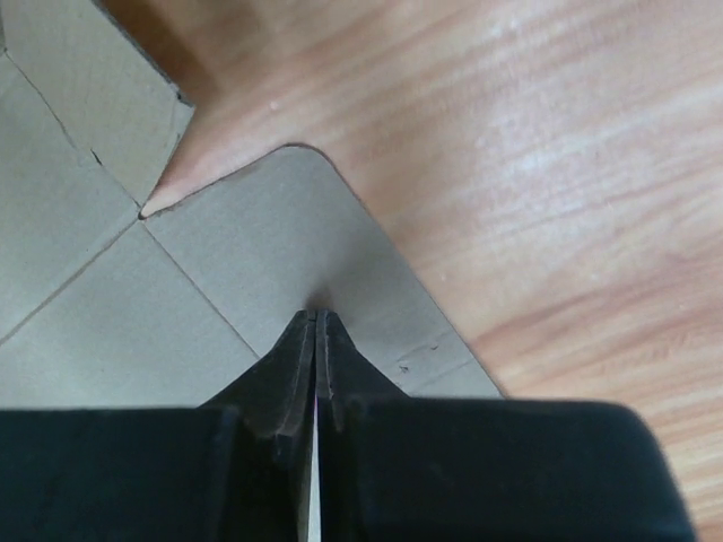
The surface at (55, 329) or the surface at (679, 304): which one is nearer the camera? The surface at (679, 304).
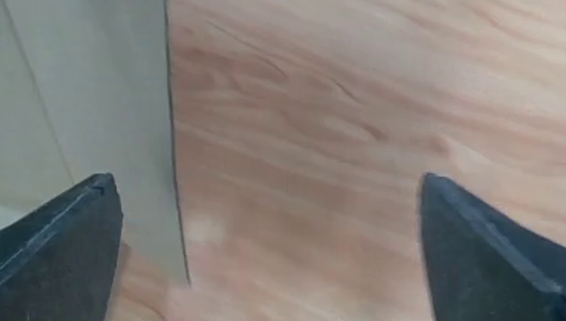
The surface at (8, 122) or the surface at (55, 212): which one is nearer the camera? The surface at (55, 212).
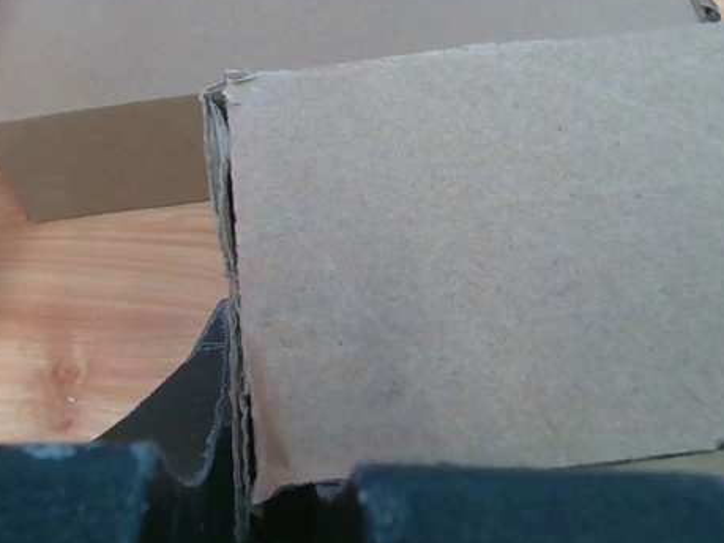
The surface at (67, 218) or the surface at (391, 412): which one is nearer the camera? The surface at (391, 412).
